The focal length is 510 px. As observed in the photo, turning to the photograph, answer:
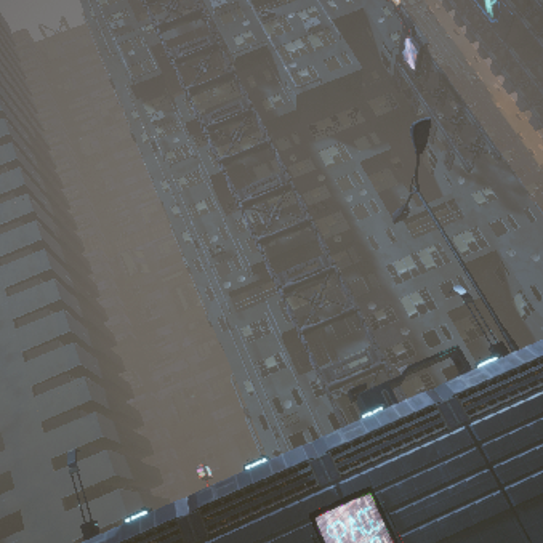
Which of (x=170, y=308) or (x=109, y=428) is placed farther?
(x=170, y=308)

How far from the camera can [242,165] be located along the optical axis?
44476mm

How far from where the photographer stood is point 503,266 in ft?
131

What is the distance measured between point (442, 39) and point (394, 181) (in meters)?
49.9

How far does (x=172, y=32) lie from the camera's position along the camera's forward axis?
54.2m

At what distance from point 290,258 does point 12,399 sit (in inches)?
930

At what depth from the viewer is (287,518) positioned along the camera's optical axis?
19.2 metres

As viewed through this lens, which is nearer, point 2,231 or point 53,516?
point 53,516

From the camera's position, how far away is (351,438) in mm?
20937

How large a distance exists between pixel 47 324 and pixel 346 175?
88.3ft

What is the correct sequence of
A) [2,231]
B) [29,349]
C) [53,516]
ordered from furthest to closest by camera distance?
[2,231], [29,349], [53,516]

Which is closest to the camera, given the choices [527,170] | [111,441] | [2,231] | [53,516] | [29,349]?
[53,516]

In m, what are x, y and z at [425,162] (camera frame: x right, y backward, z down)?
(13.61, -47.22, -9.12)

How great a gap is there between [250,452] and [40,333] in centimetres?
3360

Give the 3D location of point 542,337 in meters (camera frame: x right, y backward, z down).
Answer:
(20.40, -37.60, 5.07)

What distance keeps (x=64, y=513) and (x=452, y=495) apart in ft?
89.0

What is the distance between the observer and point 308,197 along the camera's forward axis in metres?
44.0

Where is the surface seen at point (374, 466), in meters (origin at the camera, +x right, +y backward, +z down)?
(4.30, -20.21, 8.21)

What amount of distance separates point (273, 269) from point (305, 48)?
2085 cm

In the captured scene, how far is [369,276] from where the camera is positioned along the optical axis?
40.0m

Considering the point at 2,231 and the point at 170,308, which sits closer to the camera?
the point at 2,231

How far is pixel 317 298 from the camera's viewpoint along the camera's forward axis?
36659mm

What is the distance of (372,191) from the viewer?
143ft
